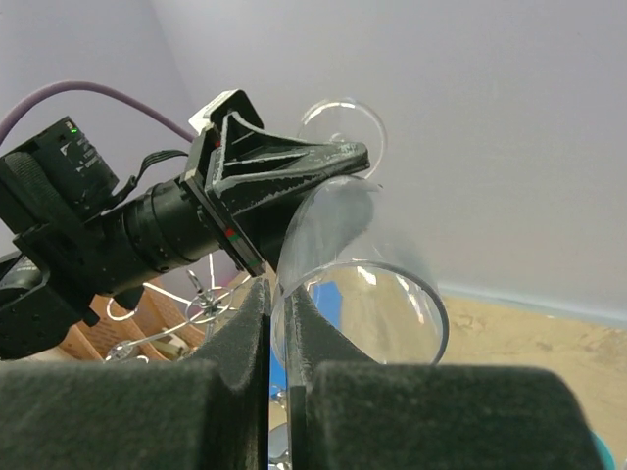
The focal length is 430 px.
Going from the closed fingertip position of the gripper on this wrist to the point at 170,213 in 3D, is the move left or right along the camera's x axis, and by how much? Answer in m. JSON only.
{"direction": "left", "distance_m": 0.076}

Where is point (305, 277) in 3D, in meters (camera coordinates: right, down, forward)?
(-0.003, 0.013, 0.133)

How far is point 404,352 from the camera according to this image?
0.148 m

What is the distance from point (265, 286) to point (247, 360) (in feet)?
0.183

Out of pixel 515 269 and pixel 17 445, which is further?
pixel 515 269

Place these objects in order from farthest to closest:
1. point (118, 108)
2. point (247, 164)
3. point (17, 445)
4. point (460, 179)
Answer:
1. point (118, 108)
2. point (460, 179)
3. point (247, 164)
4. point (17, 445)

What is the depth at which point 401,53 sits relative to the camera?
0.652 metres

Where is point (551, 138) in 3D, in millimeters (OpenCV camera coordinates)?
(326, -133, 609)

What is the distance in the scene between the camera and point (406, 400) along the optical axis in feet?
0.108

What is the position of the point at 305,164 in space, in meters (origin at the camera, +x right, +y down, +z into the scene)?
(-0.005, -0.038, 0.230)

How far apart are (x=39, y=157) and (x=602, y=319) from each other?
2.571 ft

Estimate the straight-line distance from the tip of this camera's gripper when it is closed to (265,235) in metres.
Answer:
0.101

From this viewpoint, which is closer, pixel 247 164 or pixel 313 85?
pixel 247 164

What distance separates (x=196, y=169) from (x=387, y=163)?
22.98 inches

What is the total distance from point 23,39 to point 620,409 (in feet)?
3.497

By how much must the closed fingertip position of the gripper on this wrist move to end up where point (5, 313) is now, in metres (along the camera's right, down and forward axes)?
(-0.192, 0.035, 0.116)

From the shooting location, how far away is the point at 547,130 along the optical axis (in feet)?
1.987

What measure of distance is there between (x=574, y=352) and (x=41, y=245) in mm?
711

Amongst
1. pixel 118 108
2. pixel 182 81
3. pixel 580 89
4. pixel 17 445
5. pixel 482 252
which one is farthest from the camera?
pixel 182 81

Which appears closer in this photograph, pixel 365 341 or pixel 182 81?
pixel 365 341

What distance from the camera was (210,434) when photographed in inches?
1.40

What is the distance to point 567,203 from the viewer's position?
2.120 feet

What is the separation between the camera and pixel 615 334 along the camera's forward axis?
664 mm

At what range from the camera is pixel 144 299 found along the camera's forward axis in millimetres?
867

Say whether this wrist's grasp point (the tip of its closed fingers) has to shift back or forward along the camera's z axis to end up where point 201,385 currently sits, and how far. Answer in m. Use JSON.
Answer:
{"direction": "back", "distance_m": 0.115}

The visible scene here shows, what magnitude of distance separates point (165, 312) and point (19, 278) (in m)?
0.631

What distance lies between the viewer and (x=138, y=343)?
806 millimetres
